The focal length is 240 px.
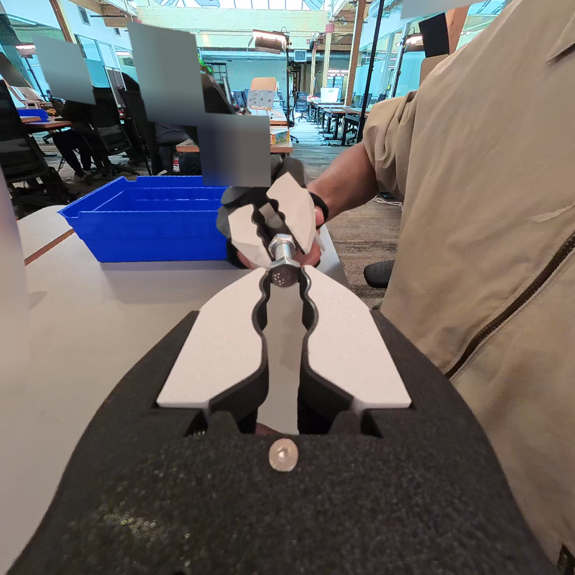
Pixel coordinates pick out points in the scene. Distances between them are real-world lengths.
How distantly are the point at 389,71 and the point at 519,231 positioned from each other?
640.2 cm

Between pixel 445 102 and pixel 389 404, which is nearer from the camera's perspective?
pixel 389 404

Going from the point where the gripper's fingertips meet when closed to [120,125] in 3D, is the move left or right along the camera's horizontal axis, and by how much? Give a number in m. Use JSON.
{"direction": "left", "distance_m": 2.105}

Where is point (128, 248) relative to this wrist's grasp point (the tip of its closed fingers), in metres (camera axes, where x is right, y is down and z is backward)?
(-0.284, -0.060, -0.289)

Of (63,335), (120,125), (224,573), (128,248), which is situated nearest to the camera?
(224,573)

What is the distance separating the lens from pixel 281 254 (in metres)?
0.142

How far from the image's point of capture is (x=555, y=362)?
0.191 metres

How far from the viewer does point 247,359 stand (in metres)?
0.074

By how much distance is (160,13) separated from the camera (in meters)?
4.962

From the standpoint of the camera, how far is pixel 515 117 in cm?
22.1

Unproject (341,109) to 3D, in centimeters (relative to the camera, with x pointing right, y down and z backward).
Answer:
(100.7, -329.3, -447.0)

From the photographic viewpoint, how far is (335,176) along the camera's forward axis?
0.398 metres

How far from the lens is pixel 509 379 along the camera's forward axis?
8.76 inches

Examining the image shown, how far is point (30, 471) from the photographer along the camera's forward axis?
20.3cm

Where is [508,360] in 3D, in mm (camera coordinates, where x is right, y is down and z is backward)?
(205, 68, -223)

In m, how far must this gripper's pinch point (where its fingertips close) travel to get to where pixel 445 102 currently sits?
0.311

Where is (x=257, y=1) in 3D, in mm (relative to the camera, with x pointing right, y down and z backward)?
(-610, -5791, -4887)

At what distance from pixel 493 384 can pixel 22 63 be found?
672.7 centimetres

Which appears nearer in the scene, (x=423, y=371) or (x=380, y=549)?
(x=380, y=549)

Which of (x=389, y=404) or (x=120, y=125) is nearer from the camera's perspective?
(x=389, y=404)

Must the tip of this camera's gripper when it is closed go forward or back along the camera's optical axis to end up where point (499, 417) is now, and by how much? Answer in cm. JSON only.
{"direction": "forward", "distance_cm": 8.5}

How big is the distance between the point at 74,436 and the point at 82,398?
39 millimetres

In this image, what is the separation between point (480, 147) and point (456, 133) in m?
0.036

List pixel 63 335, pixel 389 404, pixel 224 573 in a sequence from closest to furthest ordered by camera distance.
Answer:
pixel 224 573 → pixel 389 404 → pixel 63 335

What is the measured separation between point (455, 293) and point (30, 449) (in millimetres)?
446

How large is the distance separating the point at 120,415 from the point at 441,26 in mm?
2559

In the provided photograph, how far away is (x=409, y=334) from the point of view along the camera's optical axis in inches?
13.12
